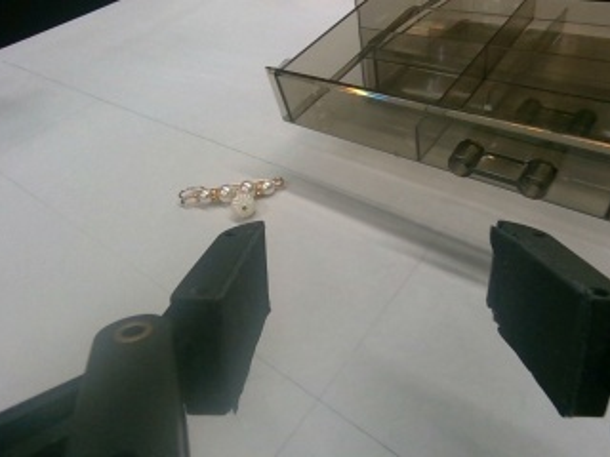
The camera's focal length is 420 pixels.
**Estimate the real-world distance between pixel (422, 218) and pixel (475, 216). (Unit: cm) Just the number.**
2.4

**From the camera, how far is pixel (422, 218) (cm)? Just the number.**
19.0

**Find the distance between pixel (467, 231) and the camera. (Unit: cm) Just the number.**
17.9

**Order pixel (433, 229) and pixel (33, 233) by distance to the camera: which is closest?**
pixel (433, 229)

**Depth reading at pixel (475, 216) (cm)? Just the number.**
18.4

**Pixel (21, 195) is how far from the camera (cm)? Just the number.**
26.8

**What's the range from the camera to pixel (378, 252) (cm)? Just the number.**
18.1

